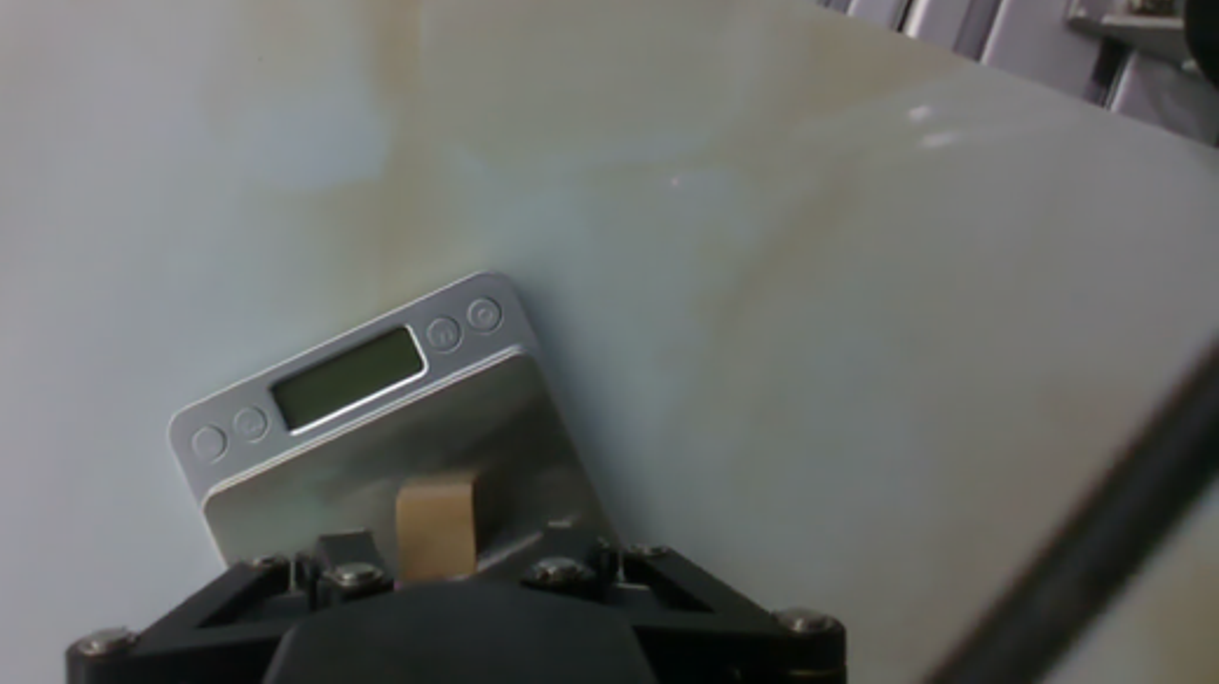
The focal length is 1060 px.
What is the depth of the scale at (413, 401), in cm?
28.7
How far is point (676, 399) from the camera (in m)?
0.30
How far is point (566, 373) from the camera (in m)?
0.30
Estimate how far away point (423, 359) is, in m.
0.29
